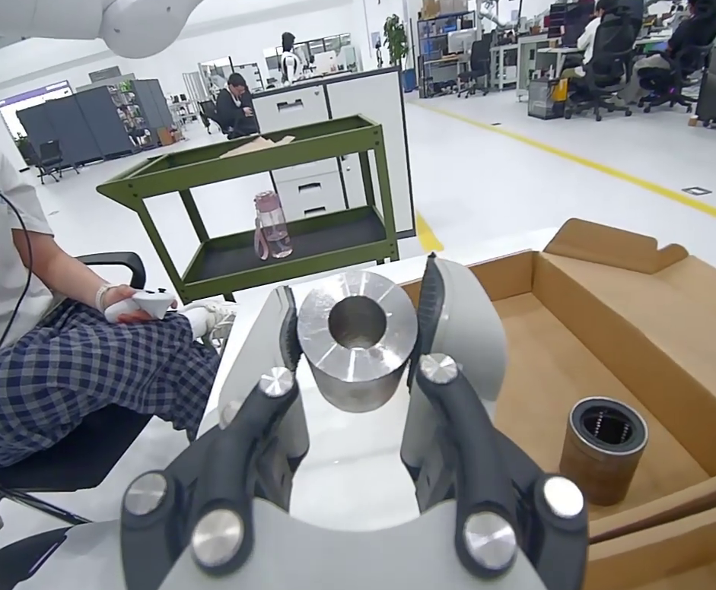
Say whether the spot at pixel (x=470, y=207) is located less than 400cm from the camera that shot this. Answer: yes
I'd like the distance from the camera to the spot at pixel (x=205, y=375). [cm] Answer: 68.4cm
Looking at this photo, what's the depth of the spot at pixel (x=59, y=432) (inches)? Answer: 19.2in
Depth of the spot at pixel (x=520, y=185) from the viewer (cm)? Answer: 241.6cm
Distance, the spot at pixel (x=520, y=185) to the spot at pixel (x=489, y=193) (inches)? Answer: 9.1in
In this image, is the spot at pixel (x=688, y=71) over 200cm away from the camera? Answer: yes
